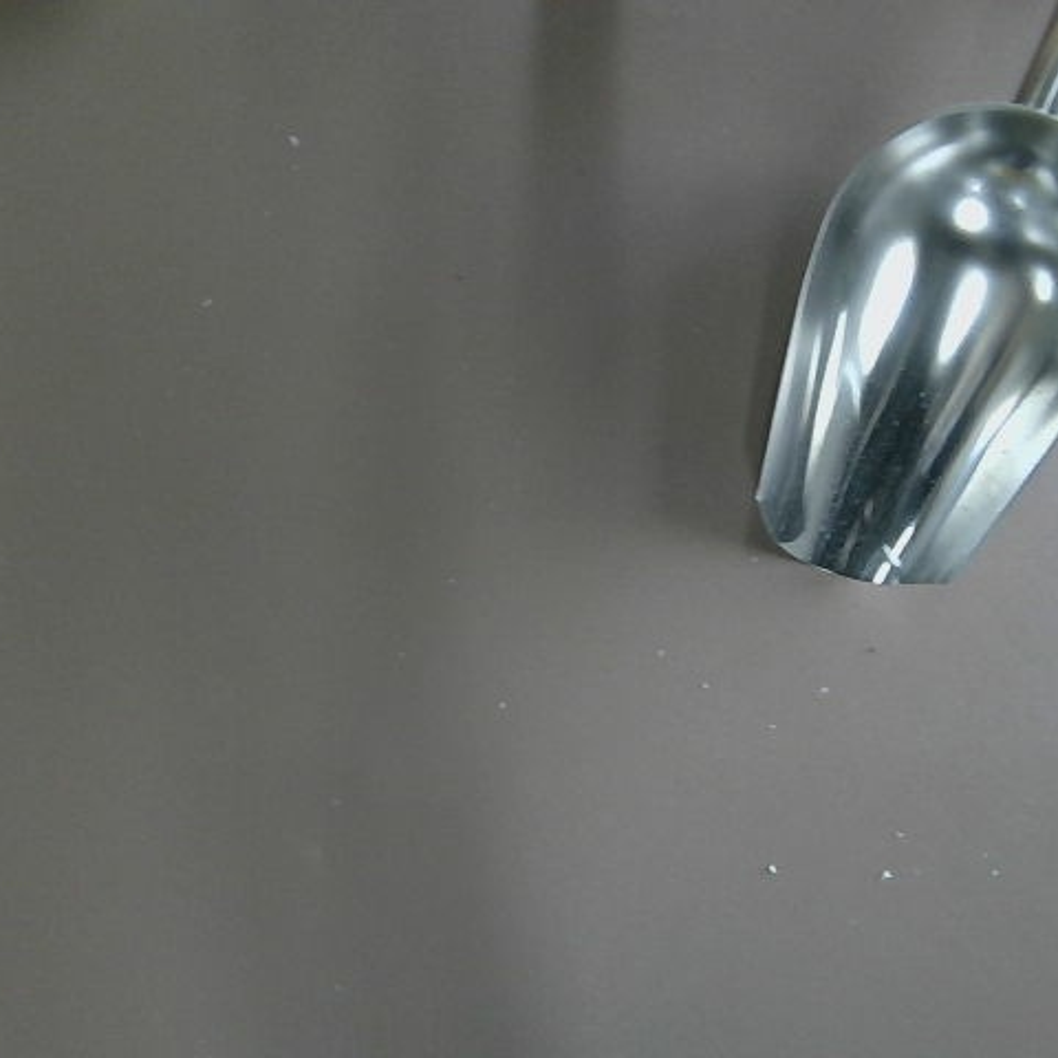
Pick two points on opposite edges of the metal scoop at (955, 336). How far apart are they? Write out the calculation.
Physical size ≈ 16.3 cm
Edge pixels: (886, 582), (1038, 48)
Size in the image = √((1038 - 886)² + (582 - 48)²) = 555 px
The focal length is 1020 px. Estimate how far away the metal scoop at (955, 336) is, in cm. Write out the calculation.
Distance from the camera = focal length · physical size / size in the image = 1020 · 16.3 / 555 = 30.0 cm
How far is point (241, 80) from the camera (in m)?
0.315
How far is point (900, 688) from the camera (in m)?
0.345
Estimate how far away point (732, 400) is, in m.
0.334
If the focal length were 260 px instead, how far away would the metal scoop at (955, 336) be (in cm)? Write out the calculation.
Distance from the camera = focal length · physical size / size in the image = 260 · 16.3 / 555 = 7.6 cm
